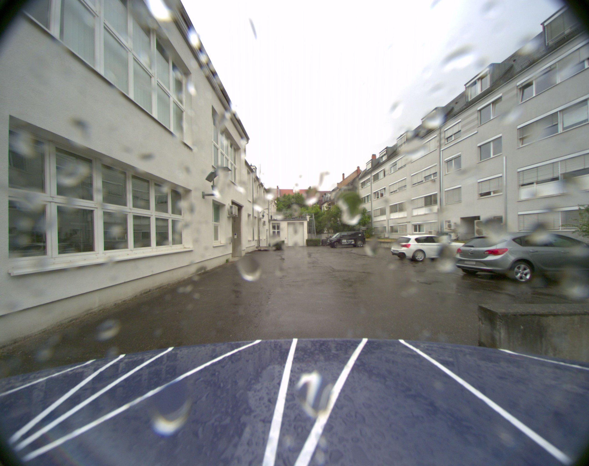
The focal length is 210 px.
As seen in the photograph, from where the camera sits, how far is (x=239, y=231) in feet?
46.5

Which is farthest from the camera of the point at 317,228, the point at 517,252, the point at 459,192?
the point at 317,228

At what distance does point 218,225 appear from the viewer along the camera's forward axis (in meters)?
10.8

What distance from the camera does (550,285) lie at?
615 cm

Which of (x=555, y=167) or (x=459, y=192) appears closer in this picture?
(x=555, y=167)

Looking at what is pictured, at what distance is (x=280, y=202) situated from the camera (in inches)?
2432

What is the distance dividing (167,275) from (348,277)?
6285 millimetres

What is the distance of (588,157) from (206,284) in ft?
67.7

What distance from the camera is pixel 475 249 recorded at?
672 cm

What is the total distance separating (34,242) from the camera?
10.8 ft

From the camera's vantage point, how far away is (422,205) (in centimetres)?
2452

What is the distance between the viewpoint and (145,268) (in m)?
5.24

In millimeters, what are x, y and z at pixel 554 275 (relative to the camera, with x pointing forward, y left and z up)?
(5973, -7473, -1163)

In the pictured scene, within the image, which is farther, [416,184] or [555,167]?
[416,184]

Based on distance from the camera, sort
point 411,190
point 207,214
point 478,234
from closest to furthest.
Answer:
point 207,214
point 478,234
point 411,190

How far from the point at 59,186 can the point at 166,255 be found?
119 inches

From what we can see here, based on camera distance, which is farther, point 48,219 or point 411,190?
point 411,190

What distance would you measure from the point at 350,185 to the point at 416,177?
23.0 m

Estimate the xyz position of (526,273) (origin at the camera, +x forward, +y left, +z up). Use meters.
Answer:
(5.96, -6.64, -1.10)

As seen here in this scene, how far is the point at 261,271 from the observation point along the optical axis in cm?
932

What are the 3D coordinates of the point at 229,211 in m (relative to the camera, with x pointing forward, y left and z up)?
(11.04, 3.51, 1.28)

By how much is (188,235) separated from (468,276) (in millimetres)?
9688

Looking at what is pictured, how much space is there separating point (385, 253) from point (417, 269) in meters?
6.13
